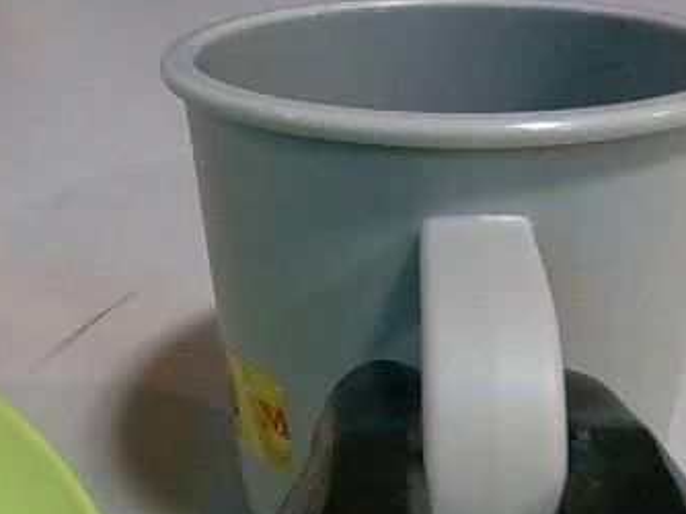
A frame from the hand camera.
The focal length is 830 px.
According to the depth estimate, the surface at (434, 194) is 0.096 m from the camera.
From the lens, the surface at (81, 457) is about 0.167 m away.
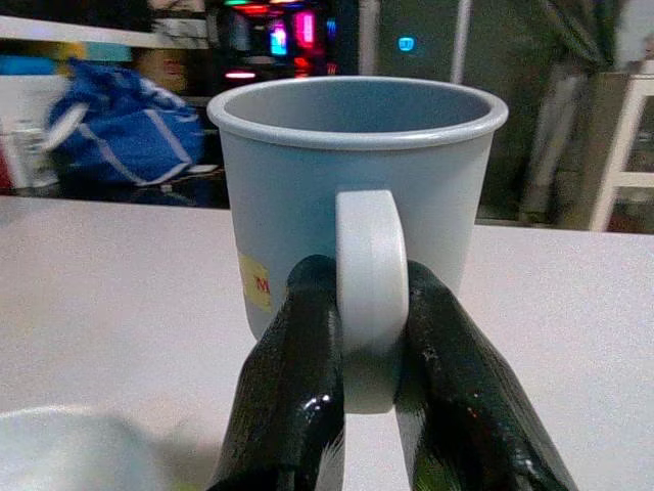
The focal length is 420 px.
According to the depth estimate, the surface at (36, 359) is 0.331 m from the camera.
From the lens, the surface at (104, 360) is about 0.329 m away.
